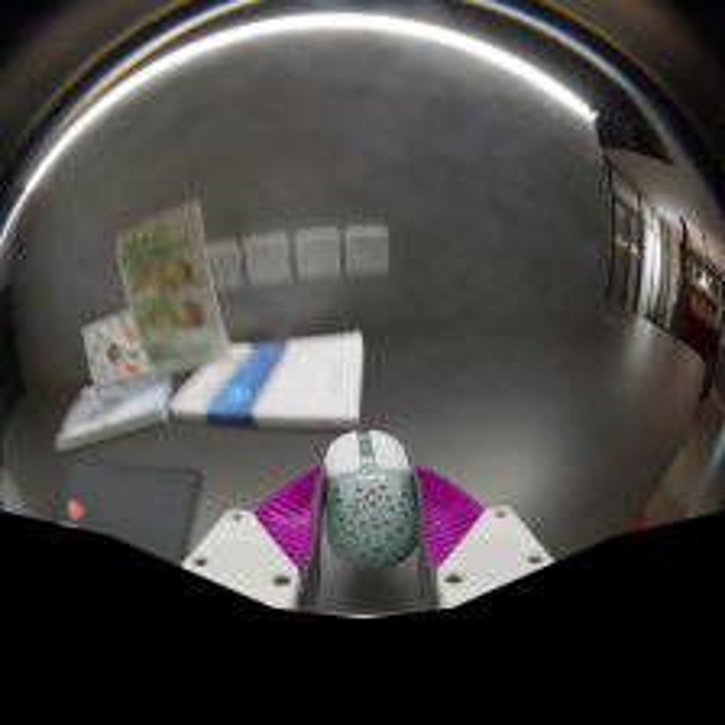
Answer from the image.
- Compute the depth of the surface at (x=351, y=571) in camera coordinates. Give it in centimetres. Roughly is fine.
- It's 19 centimetres away.
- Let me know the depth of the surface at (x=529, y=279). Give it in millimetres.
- About 635 millimetres from the camera.
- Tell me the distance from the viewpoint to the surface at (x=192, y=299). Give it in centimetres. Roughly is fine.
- Looks like 44 centimetres.
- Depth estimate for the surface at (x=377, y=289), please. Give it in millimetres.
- Around 580 millimetres.
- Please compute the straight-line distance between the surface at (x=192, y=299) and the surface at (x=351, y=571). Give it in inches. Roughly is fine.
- approx 19 inches
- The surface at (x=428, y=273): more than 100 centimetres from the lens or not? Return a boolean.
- false
